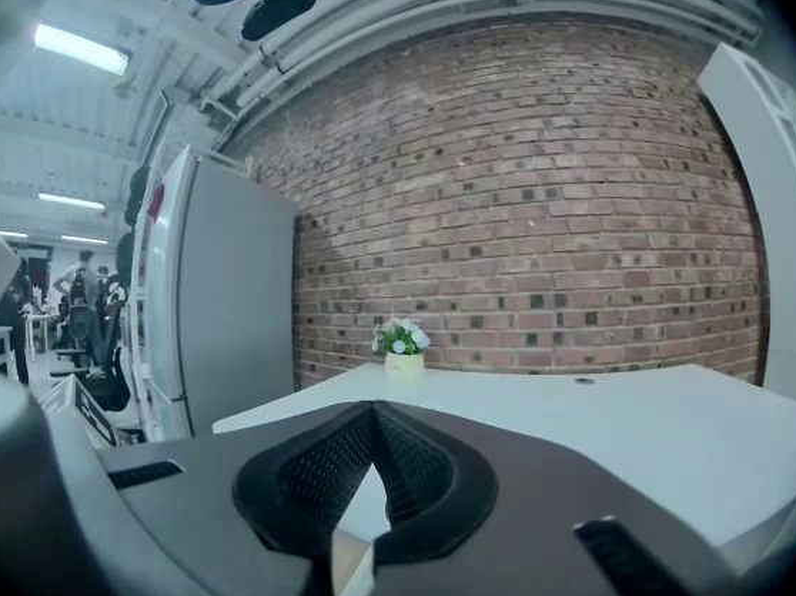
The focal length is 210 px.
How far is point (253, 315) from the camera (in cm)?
75.6
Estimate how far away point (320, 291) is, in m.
0.94
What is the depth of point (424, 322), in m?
0.74
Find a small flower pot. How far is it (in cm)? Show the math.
Position in the image: (400, 367)
Edge pixels: (385, 365), (422, 367)
Size in pixels = sqrt((422 - 385)^2 + (367 - 365)^2) = 37 px
Actual size: about 11.2 cm
Depth = focal length * actual size / size in pixels = 210 * 11.2 / 37 = 63.6 cm
